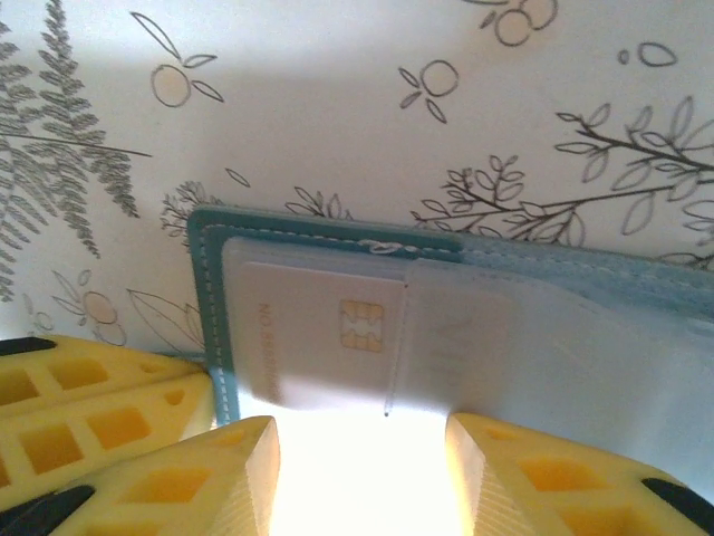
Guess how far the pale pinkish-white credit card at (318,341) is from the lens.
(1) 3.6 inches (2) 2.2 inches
(1) 3.6 inches

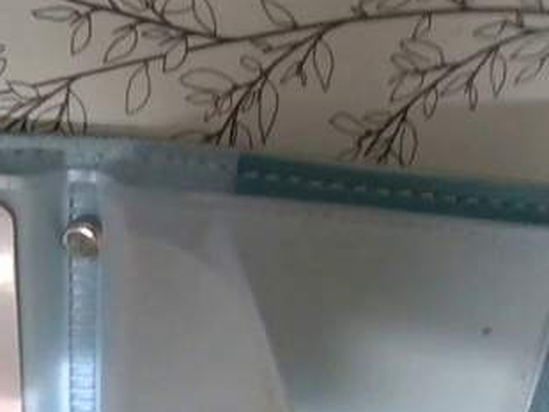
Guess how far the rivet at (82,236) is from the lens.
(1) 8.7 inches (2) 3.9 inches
(2) 3.9 inches

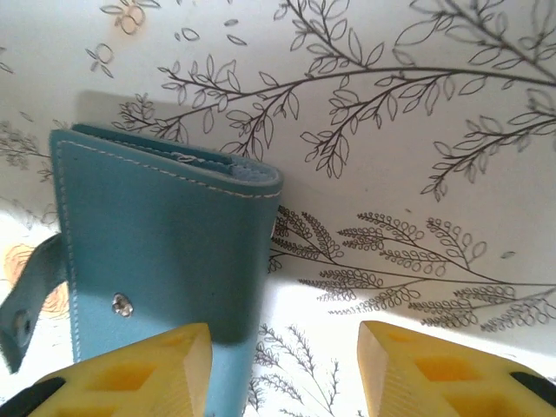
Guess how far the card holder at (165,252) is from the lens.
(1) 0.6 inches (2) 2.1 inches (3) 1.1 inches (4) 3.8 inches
(4) 3.8 inches

